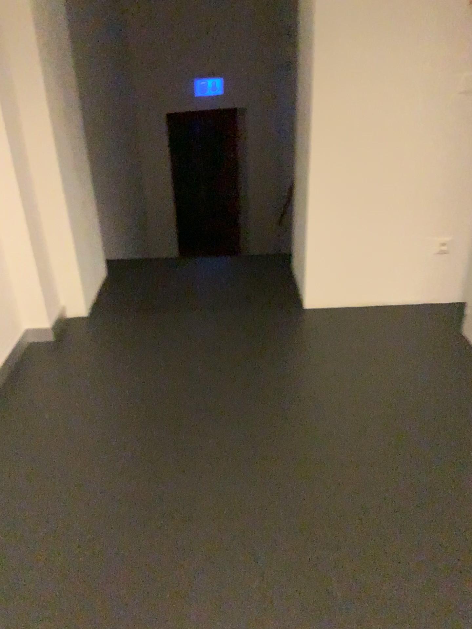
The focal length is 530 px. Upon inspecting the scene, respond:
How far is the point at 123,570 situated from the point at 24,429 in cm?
80

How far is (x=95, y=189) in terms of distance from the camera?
13.8 feet

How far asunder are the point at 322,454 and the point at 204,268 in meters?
1.89

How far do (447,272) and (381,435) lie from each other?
4.15 feet

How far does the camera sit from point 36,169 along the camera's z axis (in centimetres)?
252

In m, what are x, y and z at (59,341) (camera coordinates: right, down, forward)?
(-0.89, 0.17, 2.67)

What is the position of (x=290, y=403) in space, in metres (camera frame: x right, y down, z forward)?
(0.23, 0.40, 2.20)

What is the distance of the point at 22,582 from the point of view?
1487 millimetres

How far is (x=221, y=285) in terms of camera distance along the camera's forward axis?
128 inches

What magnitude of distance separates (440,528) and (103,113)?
3.87 m

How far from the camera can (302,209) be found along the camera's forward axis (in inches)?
114

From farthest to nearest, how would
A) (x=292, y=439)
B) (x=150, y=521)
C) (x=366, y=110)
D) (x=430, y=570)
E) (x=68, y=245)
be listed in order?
(x=68, y=245), (x=366, y=110), (x=292, y=439), (x=150, y=521), (x=430, y=570)

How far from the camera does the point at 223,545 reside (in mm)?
1588

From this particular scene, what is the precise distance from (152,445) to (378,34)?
201cm

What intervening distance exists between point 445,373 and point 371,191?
0.97 m

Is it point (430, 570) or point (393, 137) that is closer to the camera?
point (430, 570)

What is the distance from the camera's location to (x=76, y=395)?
2.28m

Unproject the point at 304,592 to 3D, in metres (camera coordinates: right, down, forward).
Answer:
(0.19, 0.78, 1.44)

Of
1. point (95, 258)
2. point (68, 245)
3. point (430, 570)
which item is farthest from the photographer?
point (95, 258)

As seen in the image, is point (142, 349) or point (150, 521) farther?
point (142, 349)

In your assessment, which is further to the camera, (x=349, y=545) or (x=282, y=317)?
(x=282, y=317)

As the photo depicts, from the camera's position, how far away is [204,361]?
8.22 feet

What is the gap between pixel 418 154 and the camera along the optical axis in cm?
259
